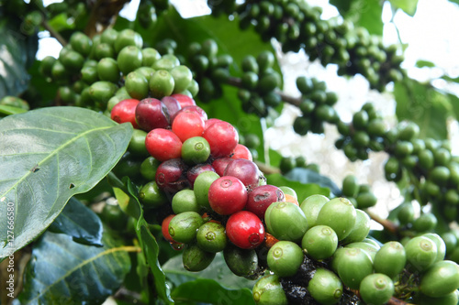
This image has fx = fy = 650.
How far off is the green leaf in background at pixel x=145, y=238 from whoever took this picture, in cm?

26.0

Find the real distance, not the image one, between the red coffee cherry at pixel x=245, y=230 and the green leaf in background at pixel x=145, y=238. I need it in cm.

4.9

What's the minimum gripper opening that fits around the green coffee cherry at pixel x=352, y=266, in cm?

1.3

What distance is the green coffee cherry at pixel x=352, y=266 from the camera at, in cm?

21.5

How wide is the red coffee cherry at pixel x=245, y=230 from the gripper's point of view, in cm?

1.3

